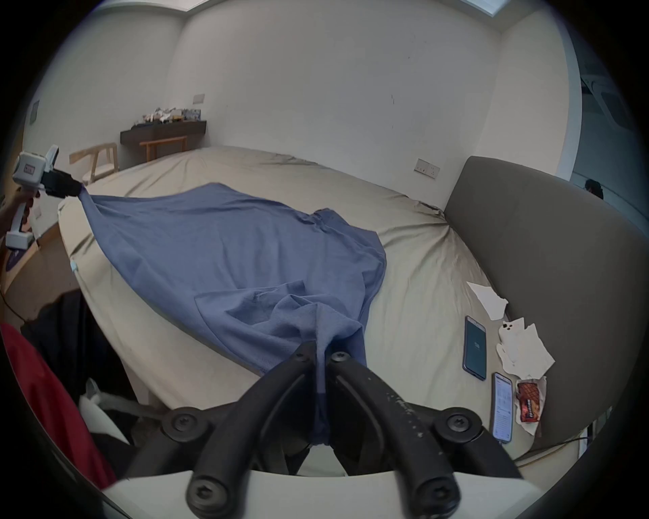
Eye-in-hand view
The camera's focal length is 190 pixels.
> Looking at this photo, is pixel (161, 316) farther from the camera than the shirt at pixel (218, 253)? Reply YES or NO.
NO.
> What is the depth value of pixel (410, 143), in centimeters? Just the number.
108.7
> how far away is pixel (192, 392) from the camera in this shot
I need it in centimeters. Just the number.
16.0
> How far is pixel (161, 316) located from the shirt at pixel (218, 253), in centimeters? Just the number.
16.0
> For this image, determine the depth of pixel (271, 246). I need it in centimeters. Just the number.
38.9
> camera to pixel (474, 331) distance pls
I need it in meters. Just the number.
0.349
